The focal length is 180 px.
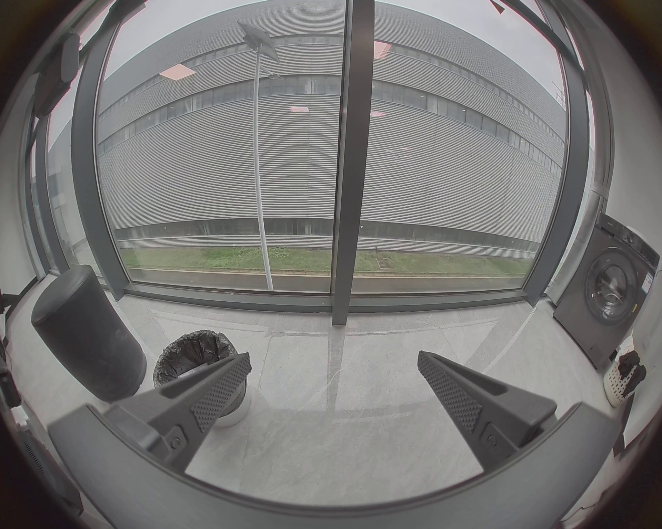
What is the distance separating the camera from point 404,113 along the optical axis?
49.8 cm

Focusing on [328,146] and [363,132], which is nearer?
[363,132]

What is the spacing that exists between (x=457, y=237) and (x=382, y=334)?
1.921 ft

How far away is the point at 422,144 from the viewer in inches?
21.82

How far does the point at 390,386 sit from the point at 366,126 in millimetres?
828

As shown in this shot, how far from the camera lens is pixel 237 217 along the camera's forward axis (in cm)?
69.5

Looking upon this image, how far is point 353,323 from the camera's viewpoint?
31.23 inches

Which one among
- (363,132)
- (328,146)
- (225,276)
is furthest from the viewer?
(225,276)

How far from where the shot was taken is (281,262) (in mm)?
813

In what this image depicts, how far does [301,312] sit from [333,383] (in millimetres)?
371

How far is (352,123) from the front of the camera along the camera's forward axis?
0.41 m

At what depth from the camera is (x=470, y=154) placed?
556 mm

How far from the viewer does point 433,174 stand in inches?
24.13

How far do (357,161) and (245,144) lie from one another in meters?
0.43

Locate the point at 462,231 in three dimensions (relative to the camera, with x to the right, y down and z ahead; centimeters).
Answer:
(63.9, -16.6, 73.9)

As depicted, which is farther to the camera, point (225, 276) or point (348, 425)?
point (225, 276)

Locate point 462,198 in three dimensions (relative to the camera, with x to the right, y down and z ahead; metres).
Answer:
(0.588, -0.297, 0.658)

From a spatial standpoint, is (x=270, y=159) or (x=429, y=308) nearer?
(x=270, y=159)

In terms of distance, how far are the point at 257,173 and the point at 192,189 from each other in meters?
0.31

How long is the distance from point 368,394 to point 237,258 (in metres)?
0.79

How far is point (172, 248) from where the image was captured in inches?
29.38

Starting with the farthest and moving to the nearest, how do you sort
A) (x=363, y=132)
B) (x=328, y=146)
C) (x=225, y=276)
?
(x=225, y=276), (x=328, y=146), (x=363, y=132)

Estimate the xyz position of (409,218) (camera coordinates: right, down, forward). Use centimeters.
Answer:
(33.3, -20.1, 70.8)
